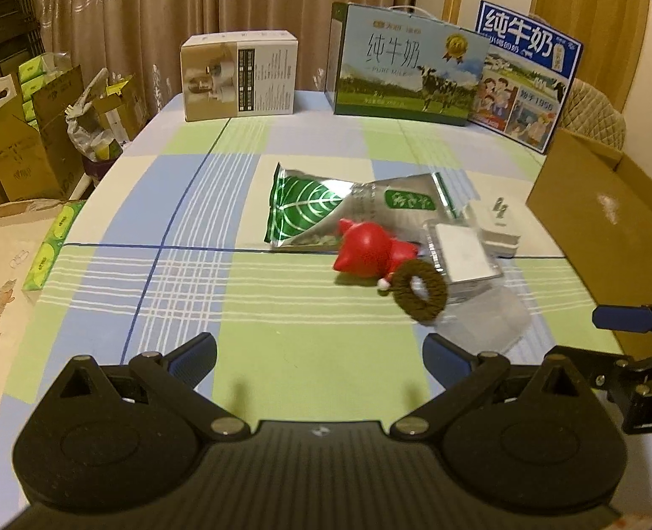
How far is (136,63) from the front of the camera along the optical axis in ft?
3.364

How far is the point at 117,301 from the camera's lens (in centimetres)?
22.0

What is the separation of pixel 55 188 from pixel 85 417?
1025mm

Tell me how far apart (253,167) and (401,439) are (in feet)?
1.169

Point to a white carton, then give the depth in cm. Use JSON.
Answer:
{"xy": [240, 75], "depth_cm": 40.5}

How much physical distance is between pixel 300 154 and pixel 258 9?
44.00 inches

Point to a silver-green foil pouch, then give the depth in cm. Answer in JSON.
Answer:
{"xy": [350, 206], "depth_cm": 27.2}

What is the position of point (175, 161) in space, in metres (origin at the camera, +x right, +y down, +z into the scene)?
(-0.194, -0.134, 0.361)

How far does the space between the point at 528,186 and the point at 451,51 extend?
26.6cm

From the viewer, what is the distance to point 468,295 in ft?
0.839

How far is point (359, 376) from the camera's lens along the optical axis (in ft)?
0.675

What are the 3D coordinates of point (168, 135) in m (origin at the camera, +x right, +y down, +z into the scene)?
(-0.237, -0.195, 0.406)

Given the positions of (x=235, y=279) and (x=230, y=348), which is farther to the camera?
(x=235, y=279)

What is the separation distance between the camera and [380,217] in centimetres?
27.6

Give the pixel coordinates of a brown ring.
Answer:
(420,295)

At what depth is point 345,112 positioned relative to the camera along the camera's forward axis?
0.494m

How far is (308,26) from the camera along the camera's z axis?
1.084m

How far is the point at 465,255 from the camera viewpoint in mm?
253

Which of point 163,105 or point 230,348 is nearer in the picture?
point 230,348

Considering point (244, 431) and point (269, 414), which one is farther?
point (269, 414)
